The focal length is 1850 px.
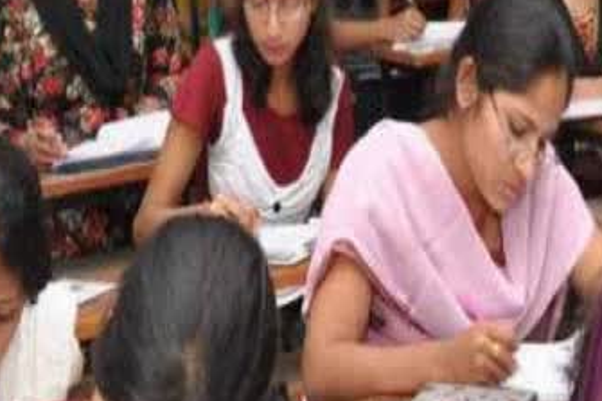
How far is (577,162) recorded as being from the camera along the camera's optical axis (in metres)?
4.74

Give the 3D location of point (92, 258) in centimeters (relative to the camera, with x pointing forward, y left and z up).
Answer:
(398, 45, -12)

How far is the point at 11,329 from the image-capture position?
2199mm

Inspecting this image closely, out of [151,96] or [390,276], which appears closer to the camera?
[390,276]

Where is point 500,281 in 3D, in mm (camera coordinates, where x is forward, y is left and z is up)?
(2709, -293, -119)

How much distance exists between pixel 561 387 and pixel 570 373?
221mm

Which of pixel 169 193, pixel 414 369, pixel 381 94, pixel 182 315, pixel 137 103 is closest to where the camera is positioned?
pixel 182 315

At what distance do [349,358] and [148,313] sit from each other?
1109 mm

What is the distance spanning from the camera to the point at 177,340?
4.69 feet

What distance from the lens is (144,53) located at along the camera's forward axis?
4.22 metres

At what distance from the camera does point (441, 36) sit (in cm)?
555

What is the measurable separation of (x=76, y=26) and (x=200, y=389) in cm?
271

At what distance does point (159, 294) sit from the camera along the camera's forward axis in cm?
145

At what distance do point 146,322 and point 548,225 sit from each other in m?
1.41

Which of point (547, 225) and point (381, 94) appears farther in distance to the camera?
point (381, 94)

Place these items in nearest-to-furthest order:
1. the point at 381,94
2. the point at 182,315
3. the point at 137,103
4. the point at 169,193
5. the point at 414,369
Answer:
the point at 182,315
the point at 414,369
the point at 169,193
the point at 137,103
the point at 381,94

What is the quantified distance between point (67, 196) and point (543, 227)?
4.49 feet

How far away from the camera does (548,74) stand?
2.51 meters

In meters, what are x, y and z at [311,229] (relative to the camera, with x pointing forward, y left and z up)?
(3.47, -0.02, -0.05)

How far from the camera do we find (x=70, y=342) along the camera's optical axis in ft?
7.54

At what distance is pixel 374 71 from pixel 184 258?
13.4 feet

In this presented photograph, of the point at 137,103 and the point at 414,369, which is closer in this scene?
the point at 414,369

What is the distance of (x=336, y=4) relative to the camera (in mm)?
5811
